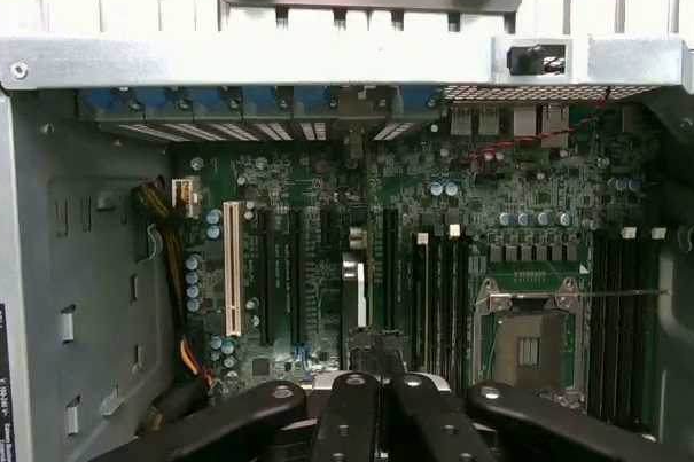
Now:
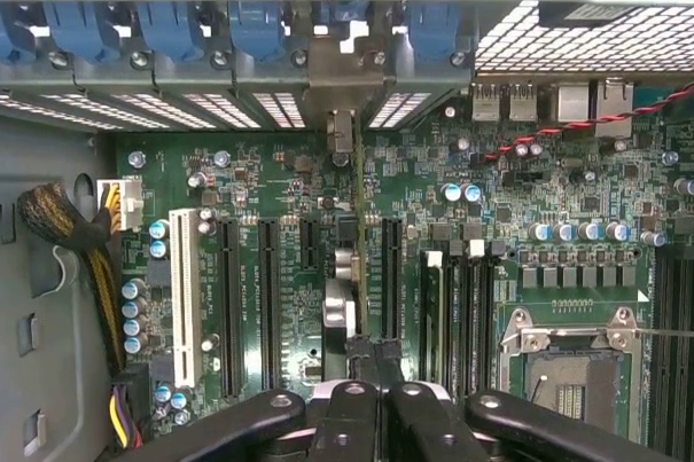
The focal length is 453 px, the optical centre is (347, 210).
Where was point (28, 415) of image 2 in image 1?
[132, 346]
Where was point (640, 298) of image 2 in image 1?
[582, 271]
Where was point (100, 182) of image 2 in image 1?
[174, 181]
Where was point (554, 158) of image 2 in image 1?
[514, 163]
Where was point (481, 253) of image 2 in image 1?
[457, 234]
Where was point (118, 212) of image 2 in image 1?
[187, 203]
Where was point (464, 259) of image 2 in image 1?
[445, 240]
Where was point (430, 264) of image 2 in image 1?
[419, 242]
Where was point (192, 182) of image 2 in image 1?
[239, 181]
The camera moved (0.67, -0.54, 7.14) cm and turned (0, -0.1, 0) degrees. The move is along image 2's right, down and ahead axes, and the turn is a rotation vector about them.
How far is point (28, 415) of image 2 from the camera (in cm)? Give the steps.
Same point in image 1: (132, 346)
Lens distortion: small
With the camera's turn undone = (132, 346) rotated by (0, 0.1, 0) degrees = (133, 346)
Shift in x = 133 - 28 = 105 px
Pixels from centre = 133 - 347 = -214 px
Depth = (focal length * move right - pixels from centre * move ahead) / shift = (453 * 0.67 - (-214) * 7.14) / 105 = (303.51 - (-1527.96)) / 105 = 1831.47 / 105 = 17.4 cm
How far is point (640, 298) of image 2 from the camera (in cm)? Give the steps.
Same point in image 1: (582, 271)
Lens distortion: small
With the camera's turn undone = (582, 271) rotated by (0, 0.1, 0) degrees = (583, 271)
Shift in x = 583 - 640 = -57 px
Pixels from centre = 583 - 347 = 236 px
Depth = (focal length * move right - pixels from centre * move ahead) / shift = (453 * 0.67 - 236 * 7.14) / (-57) = (303.51 - 1685.04) / (-57) = -1381.53 / (-57) = 24.2 cm
